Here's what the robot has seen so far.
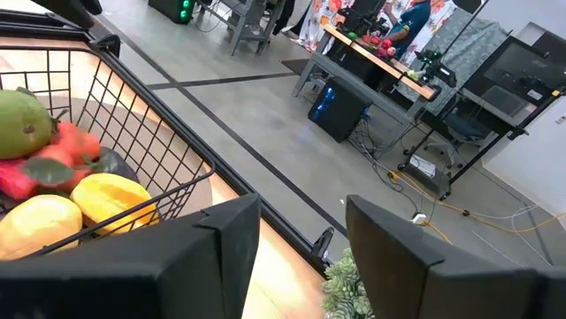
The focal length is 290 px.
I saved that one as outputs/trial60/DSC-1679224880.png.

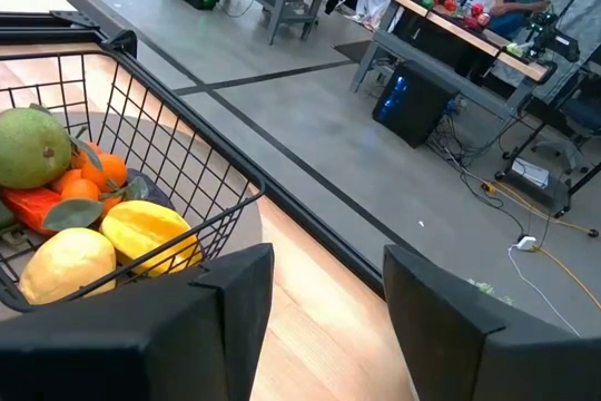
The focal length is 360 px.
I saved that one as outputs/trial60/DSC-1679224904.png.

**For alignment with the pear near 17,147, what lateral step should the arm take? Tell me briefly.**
10.8 inches to the left, roughly.

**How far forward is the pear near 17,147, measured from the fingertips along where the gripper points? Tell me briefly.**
Roughly 9.0 inches ahead of the tips.

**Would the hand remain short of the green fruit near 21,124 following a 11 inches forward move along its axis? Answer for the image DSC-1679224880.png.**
No

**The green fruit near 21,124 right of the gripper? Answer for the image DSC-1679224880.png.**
No

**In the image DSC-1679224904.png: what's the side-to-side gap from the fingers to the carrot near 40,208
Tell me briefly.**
Something like 10.1 inches to the left.

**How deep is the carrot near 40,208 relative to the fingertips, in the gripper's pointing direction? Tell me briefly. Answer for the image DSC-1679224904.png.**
8.5 inches more.

